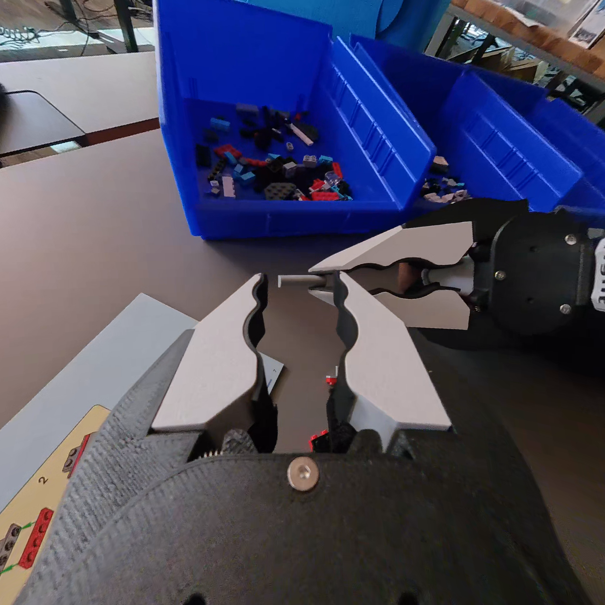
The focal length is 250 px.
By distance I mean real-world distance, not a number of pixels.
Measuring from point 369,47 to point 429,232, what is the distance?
1.275ft

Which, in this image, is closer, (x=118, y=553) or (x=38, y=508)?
(x=118, y=553)

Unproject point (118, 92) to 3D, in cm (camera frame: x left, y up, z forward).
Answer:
(23.7, 27.0, 32.6)

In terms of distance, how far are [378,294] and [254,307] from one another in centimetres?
8.7

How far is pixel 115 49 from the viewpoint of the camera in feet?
6.428

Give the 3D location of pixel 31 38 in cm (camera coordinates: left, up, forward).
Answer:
(192.6, 187.2, 180.1)

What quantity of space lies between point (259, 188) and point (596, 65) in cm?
146.4

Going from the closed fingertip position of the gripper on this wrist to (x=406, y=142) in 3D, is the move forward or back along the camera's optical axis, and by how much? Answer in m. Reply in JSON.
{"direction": "forward", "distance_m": 0.089}

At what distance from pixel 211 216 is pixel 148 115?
23.8cm

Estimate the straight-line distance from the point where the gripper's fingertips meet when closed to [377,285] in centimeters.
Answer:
14.0

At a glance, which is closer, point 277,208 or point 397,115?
point 277,208

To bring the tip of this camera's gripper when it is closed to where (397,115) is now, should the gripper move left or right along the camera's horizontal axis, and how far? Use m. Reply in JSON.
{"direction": "right", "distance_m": 0.093}

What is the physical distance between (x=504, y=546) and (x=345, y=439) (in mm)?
145

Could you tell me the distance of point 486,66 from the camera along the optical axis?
2.022 m

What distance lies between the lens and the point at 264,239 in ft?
0.857

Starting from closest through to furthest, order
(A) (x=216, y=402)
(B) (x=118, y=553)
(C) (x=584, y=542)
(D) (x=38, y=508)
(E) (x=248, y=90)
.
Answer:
(B) (x=118, y=553) → (A) (x=216, y=402) → (D) (x=38, y=508) → (C) (x=584, y=542) → (E) (x=248, y=90)

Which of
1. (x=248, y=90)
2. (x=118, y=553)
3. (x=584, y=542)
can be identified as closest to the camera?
(x=118, y=553)

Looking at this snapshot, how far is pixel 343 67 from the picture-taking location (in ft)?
1.033

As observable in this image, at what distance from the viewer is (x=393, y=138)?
256 mm

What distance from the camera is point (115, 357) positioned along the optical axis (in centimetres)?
17.3

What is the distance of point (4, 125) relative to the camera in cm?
25.3

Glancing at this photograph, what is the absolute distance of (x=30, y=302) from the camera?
178 mm

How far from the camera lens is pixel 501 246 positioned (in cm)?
14.8

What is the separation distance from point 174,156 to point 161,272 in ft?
0.308

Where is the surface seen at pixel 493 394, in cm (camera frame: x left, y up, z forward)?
(-17.6, -8.4, 23.3)

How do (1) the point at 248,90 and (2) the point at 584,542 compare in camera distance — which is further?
(1) the point at 248,90

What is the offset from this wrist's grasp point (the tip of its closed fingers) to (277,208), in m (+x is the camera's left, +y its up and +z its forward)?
(0.021, 0.062, 0.059)
